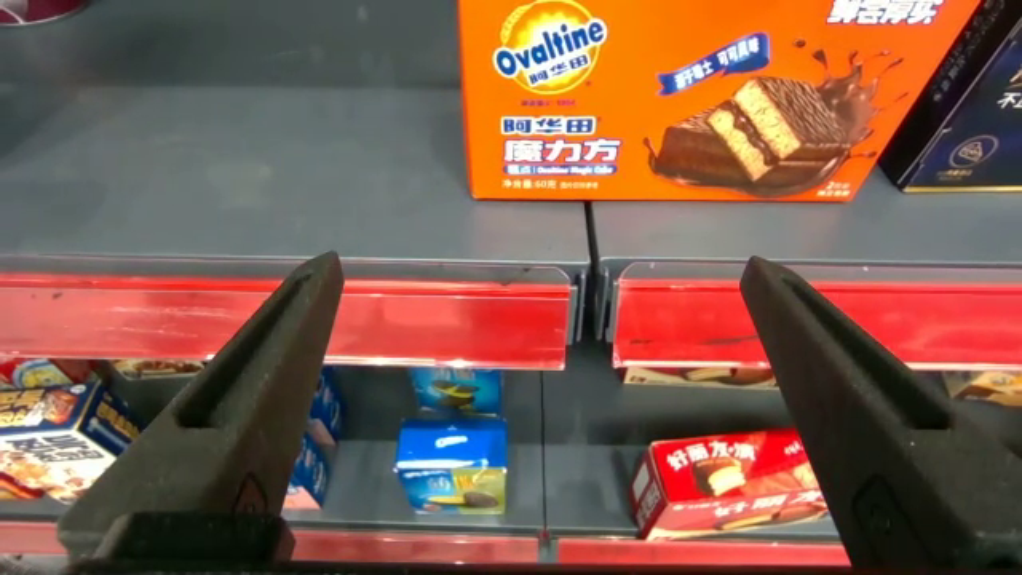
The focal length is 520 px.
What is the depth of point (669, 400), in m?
0.618
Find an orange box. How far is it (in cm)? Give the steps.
Position in the image: (644, 98)
Edge pixels: (465, 100), (914, 100)
Apparent span = 914 − 465 = 449 px
Actual span ≈ 16.9 cm
Distance from the camera = focal length × actual span ÷ apparent span = 520 × 16.9 ÷ 449 = 19.6 cm
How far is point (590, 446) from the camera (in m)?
0.590
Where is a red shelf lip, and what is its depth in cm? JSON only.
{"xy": [412, 321], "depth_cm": 21.7}
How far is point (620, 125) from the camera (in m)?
0.207
